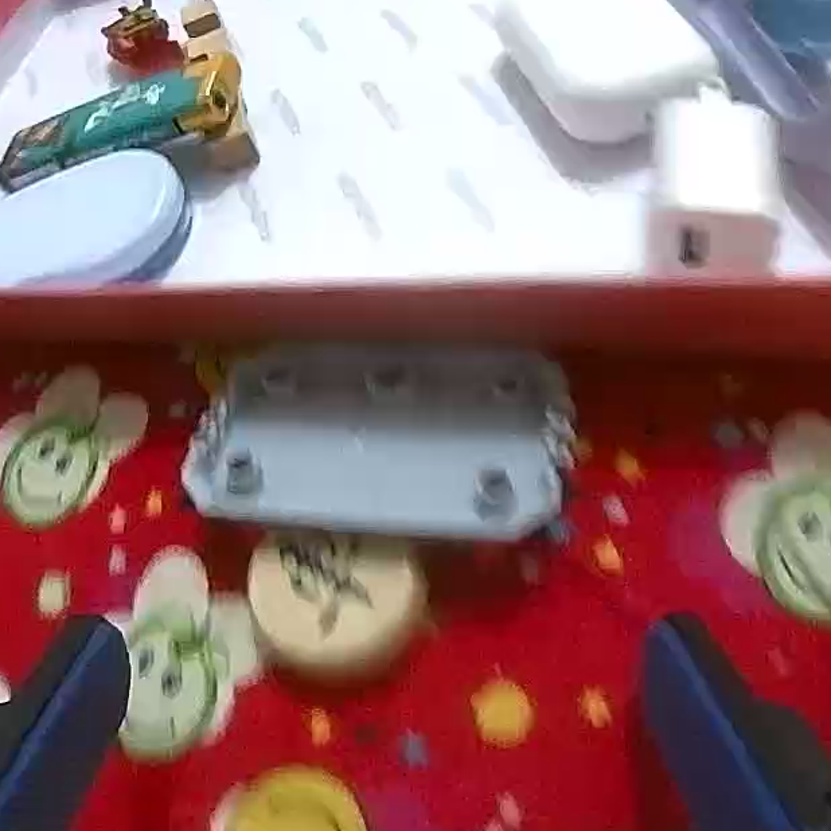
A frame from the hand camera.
- From what you can see, is the round wooden disc too wide to fit between fingers opened to 1.4 cm? True or false?
= true
- Image-space vertical direction needed to move the white charger onto the round wooden disc: up or down?
= down
- Imagine someone sliding the white charger over to the round wooden disc. Right or left, in the image?
= left
- Tell me whether the white charger is left or right of the grey plate seen at (379, 456) in the image.
= right
- If the robot picked up the grey plate seen at (379, 456), which way would it have to carry it in the image to reach the round wooden disc, down or up?
= down
